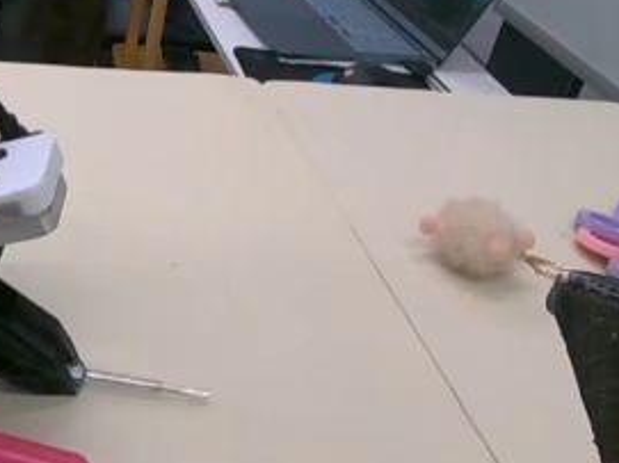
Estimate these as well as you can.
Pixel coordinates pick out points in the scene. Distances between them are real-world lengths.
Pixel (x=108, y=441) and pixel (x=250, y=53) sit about 70.8 centimeters from each other.
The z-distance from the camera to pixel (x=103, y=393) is 42.7 centimeters.
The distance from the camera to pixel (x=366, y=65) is 107.6 centimeters.
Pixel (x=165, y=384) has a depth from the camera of 44.4 centimeters.
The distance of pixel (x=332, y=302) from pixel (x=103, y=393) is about 16.3 centimeters.
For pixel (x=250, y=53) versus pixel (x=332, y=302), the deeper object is pixel (x=250, y=53).
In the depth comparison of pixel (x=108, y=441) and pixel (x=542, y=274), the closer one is pixel (x=108, y=441).
